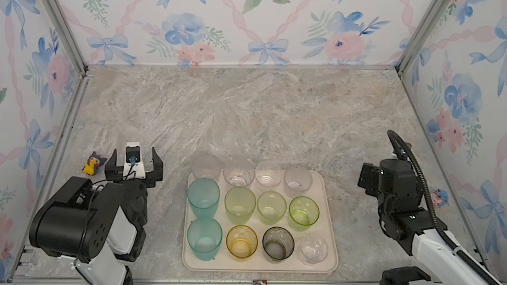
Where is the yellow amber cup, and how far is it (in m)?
(242, 241), 0.840 m
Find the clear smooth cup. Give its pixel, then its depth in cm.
(237, 174), 96.1 cm
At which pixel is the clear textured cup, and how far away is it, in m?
(205, 167), 0.948 m
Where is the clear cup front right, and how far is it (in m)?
(321, 153), 1.021 m
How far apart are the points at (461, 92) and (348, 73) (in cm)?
35.8
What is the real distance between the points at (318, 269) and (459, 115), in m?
0.625
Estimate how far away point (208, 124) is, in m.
1.084
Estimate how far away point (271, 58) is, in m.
1.269
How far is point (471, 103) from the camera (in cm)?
93.6
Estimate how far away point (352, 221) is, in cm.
88.4
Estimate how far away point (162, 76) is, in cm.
122.5
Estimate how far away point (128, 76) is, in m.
1.223
